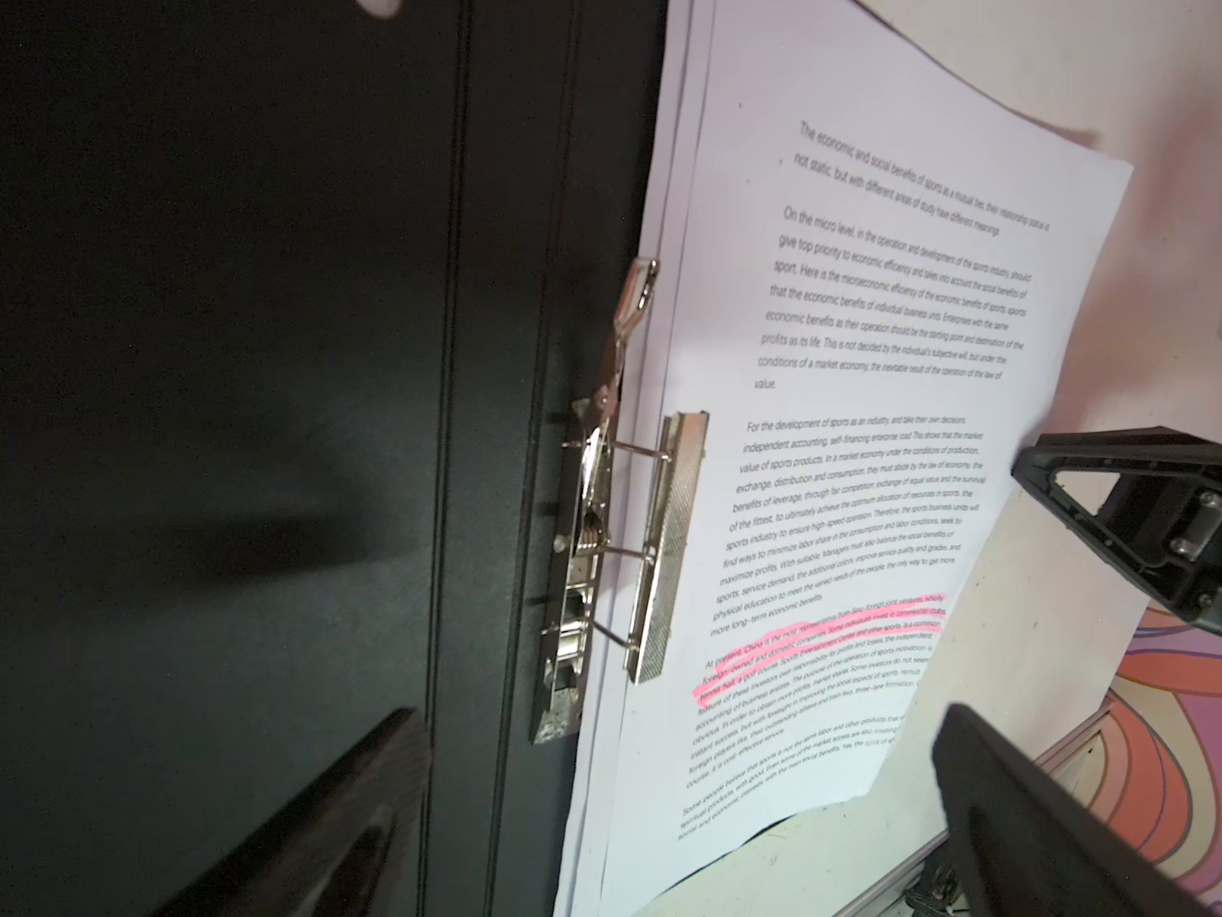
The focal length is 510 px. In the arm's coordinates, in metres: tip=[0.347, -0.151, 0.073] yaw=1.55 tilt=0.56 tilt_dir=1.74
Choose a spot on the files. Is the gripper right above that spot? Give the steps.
Files: pixel (848, 444)
Where the gripper would land: (559, 588)
Gap right in the picture ≈ 0.116 m
Gap up in the picture ≈ 0.014 m
Picture right, in the arm's axes = (cos(yaw), sin(yaw)) = (cos(1.55), sin(1.55)) = (0.021, 1.000)
Picture up, in the arm's axes = (-sin(yaw), cos(yaw)) = (-1.000, 0.021)
Move = gap right × picture right + gap up × picture up = 0.116 × (0.021, 1.000) + 0.014 × (-1.000, 0.021) = (-0.012, 0.116) m
Goal = tip + move = (0.347, -0.151) + (-0.012, 0.116) = (0.335, -0.035) m
Distance to move = √((-0.012)² + 0.116²) = 0.117 m
Lined up (within 0.02 m)? 0.117 ≥ 0.02, so no
